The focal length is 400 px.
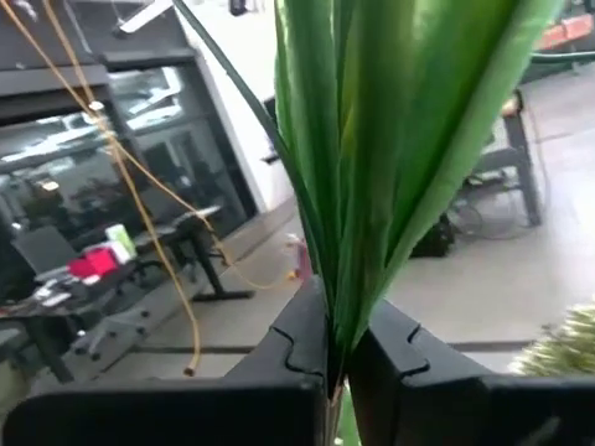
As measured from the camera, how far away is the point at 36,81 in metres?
3.710

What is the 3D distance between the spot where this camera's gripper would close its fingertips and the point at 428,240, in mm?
2915

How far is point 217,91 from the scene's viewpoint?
568.4 centimetres

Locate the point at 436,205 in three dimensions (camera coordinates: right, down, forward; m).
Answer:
(0.027, -0.003, 0.078)

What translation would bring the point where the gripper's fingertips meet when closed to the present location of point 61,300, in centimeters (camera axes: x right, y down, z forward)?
(-130.5, 40.5, 208.4)

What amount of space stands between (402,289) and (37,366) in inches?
118.62

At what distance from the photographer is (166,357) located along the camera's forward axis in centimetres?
291.5

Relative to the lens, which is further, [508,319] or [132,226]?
[132,226]

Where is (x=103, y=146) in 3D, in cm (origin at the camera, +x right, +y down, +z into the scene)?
(-210.9, -82.9, 437.0)

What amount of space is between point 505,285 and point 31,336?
9.283ft

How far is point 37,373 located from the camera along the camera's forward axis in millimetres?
3239

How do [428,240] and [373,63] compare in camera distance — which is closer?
[373,63]

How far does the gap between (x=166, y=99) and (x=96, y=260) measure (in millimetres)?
3273

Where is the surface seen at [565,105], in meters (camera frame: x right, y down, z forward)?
(3.519, -1.537, 5.184)

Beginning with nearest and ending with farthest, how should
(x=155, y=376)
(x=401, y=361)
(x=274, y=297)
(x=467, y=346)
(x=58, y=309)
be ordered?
(x=401, y=361) < (x=467, y=346) < (x=58, y=309) < (x=155, y=376) < (x=274, y=297)

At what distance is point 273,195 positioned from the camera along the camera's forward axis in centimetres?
604.4

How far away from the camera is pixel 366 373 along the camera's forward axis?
0.247ft

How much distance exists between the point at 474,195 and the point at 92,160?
3.751m

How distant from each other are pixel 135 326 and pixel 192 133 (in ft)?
9.256

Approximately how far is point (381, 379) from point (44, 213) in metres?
4.460

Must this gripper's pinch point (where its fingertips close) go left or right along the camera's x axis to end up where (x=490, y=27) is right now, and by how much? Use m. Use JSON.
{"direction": "right", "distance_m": 0.021}

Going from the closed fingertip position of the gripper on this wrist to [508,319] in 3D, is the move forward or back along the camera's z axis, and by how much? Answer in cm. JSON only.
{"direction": "forward", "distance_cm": 186.2}

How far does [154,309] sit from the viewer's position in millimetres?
3908

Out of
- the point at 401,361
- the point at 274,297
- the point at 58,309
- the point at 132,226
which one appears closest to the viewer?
the point at 401,361

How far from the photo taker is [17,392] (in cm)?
298.8

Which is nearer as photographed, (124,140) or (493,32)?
(493,32)

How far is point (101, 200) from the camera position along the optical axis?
13.897 ft
